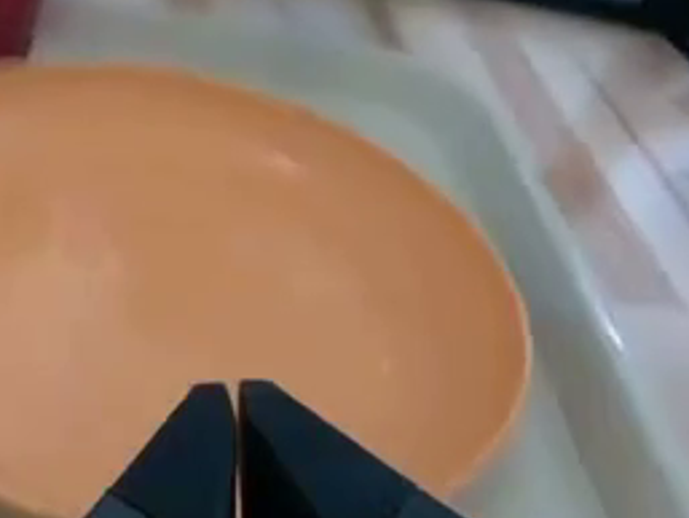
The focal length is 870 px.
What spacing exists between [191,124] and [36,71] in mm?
74

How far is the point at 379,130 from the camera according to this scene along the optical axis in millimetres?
487

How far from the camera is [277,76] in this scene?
0.501 meters

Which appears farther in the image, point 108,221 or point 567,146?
point 567,146

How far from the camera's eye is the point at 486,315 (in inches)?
12.85

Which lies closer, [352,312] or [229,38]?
[352,312]

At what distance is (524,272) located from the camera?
1.242 ft

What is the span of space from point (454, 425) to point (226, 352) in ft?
0.263

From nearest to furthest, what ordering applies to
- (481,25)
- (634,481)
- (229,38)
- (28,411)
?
1. (28,411)
2. (634,481)
3. (229,38)
4. (481,25)

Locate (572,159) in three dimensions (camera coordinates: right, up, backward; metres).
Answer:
(0.122, 0.055, -0.524)

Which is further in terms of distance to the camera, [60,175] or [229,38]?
[229,38]

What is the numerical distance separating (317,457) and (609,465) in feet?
0.788

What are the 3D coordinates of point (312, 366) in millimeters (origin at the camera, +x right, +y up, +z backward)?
(-13, -38, -314)

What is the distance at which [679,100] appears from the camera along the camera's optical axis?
2.124ft

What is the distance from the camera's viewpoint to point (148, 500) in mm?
71

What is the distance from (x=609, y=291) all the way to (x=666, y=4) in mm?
406

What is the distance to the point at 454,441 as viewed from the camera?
0.912ft

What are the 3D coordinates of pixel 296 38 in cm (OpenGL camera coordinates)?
(-3.0, 12.9, -51.9)

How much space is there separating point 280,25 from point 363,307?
27.6 cm

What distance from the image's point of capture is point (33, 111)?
35.8 centimetres

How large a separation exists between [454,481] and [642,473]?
7.7 centimetres

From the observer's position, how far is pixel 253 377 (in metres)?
0.301

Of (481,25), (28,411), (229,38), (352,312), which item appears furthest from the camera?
(481,25)
